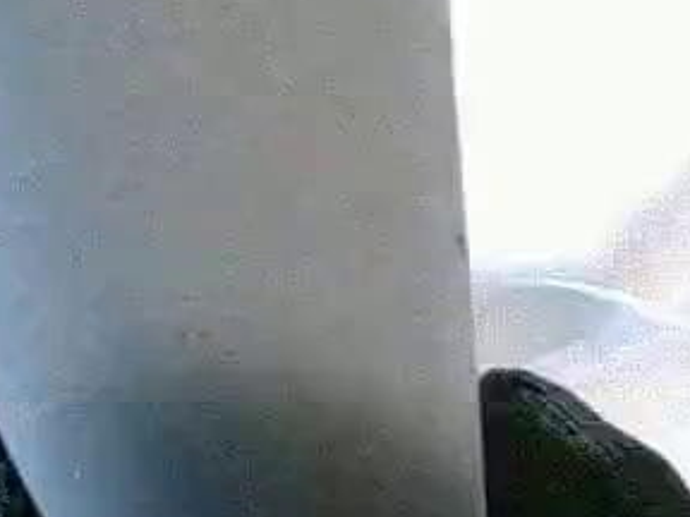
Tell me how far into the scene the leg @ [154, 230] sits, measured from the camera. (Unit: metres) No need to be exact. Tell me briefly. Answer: About 0.06 m.
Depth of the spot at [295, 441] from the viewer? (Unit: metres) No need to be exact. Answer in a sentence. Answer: The depth is 0.07 m.
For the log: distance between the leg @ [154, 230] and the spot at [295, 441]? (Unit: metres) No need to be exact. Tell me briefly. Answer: Around 0.02 m.
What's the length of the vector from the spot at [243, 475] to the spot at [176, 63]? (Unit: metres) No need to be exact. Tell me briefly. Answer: Straight line: 0.03 m.
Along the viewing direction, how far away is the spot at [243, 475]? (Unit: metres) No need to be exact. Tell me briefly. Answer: Roughly 0.07 m from the viewpoint.
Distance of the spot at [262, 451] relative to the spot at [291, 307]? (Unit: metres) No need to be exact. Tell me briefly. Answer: Best guess: 0.01 m.
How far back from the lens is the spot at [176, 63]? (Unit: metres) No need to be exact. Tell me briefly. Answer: Depth: 0.05 m.
